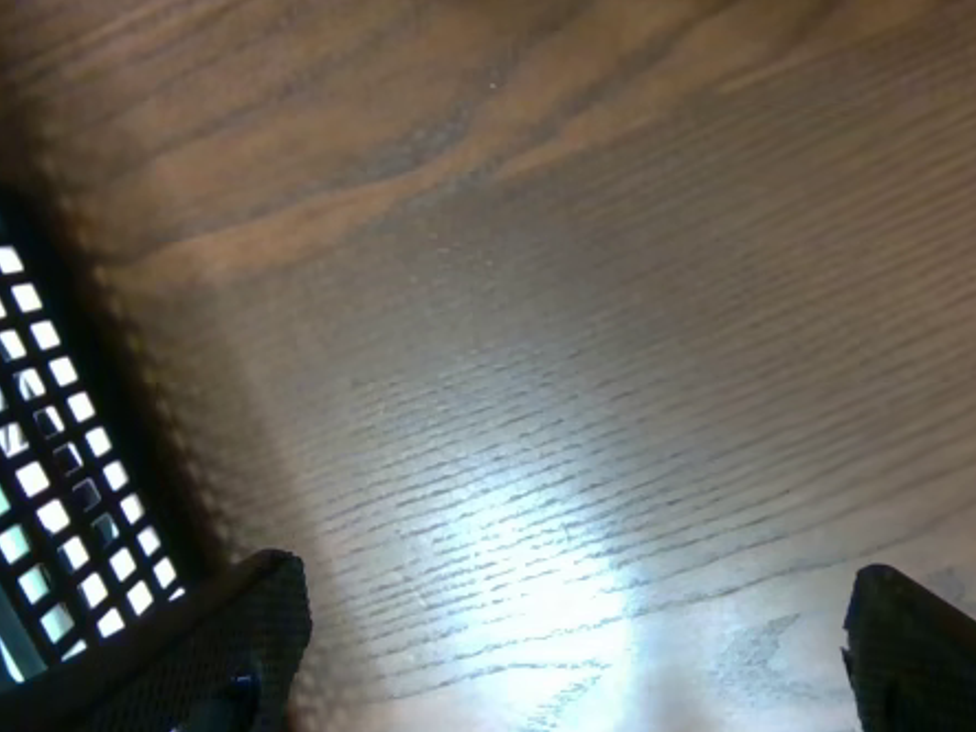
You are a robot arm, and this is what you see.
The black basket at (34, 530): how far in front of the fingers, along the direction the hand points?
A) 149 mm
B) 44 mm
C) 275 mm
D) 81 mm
D
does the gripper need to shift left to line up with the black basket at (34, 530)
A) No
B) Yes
B
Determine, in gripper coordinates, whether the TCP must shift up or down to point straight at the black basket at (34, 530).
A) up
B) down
B
